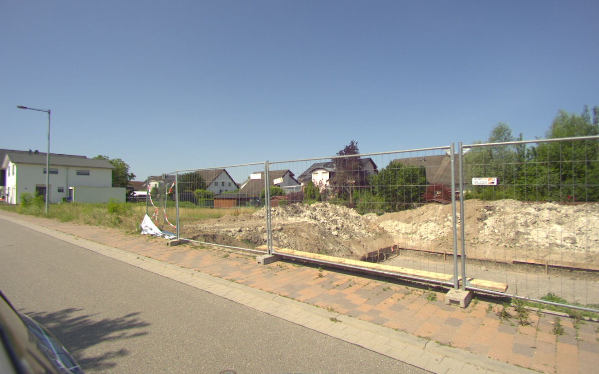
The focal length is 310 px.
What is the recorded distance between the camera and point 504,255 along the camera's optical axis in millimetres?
18567

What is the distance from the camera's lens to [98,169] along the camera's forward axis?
49281 millimetres

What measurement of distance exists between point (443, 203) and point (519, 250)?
13718 millimetres

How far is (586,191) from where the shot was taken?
24600mm

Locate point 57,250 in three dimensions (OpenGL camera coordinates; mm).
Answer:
(-6323, -1662, -8301)

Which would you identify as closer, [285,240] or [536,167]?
[285,240]

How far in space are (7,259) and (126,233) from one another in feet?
12.8

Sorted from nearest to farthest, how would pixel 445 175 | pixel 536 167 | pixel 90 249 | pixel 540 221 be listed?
pixel 90 249
pixel 540 221
pixel 536 167
pixel 445 175

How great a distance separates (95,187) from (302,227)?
153ft

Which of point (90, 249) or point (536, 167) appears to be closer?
point (90, 249)

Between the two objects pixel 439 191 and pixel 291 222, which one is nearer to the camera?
pixel 291 222

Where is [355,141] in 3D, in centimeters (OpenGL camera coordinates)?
(754, 535, -3891)

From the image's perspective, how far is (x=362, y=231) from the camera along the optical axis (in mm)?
22345

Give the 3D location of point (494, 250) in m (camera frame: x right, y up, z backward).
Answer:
(12.30, -3.84, -19.18)

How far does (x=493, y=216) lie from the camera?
21.7 m

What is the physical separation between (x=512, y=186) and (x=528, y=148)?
414cm

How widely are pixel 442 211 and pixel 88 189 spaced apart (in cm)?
4734

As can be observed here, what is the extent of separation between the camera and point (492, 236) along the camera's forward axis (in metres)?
19.9

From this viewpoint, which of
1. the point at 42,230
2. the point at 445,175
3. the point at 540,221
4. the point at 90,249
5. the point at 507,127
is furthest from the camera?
the point at 445,175

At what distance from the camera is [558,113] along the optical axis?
31972 mm

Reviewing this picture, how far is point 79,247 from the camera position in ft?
28.1

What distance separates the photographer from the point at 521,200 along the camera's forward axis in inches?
1065

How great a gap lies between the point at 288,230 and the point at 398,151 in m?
11.0
